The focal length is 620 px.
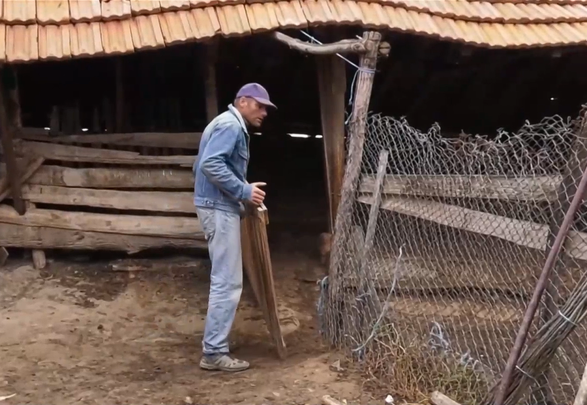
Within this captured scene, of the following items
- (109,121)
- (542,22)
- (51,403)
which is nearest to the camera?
(51,403)

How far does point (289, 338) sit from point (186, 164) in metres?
1.97

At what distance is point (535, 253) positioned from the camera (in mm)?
4293

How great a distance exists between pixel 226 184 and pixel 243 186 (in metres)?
0.11

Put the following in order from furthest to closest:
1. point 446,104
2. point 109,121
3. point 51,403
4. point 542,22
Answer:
point 446,104
point 109,121
point 542,22
point 51,403

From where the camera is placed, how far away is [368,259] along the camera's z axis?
412 centimetres

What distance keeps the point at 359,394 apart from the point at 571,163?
1.81 meters

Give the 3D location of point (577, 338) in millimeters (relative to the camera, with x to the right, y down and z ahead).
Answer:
(1867, 895, 4078)

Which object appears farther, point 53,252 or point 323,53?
point 53,252

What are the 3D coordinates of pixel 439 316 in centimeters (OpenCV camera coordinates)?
(99, 77, 422)

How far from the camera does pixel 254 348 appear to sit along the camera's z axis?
4504 mm

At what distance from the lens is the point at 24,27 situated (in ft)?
15.4

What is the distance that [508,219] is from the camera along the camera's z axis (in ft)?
10.3

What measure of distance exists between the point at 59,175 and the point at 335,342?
3.07 m

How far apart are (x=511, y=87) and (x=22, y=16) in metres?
5.60

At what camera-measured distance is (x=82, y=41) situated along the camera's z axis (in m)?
4.63

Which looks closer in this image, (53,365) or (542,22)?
(53,365)

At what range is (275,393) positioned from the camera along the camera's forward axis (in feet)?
12.2

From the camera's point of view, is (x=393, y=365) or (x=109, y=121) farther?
(x=109, y=121)

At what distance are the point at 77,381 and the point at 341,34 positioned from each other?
3.35 m

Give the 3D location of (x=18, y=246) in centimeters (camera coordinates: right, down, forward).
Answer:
(-253, 40, 570)

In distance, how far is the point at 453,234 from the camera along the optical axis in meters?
3.69

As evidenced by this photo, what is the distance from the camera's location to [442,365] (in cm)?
354
